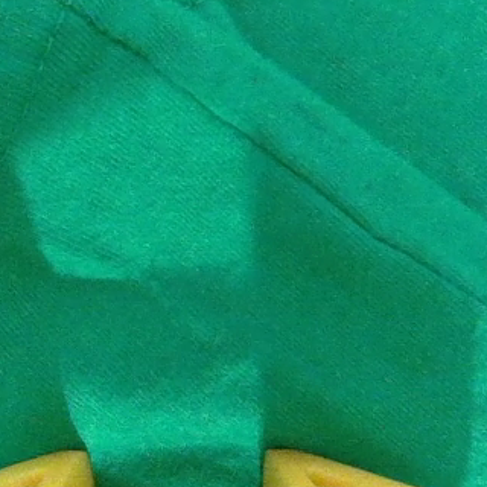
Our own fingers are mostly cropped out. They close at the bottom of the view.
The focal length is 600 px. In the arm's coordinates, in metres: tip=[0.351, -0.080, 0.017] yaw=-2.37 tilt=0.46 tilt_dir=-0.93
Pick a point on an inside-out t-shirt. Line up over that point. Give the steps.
Inside-out t-shirt: pixel (422, 41)
Spot straight below the gripper: (174, 482)
Gap right in the image ~ 0.036 m
Gap up in the image ~ 0.066 m
Image right, in the arm's axes = (cos(yaw), sin(yaw)) = (cos(-2.37), sin(-2.37)) = (-0.717, -0.697)
Image up, in the arm's axes = (-sin(yaw), cos(yaw)) = (0.697, -0.717)
Move = gap right * image right + gap up * image up = 0.036 * (-0.717, -0.697) + 0.066 * (0.697, -0.717) = (0.020, -0.072) m
Target = tip + move = (0.351, -0.080) + (0.020, -0.072) = (0.371, -0.152) m
Distance to move = sqrt(0.020**2 + (-0.072)**2) = 0.075 m
Lined up before the move (within 0.02 m)? 0.075 >= 0.02, so no
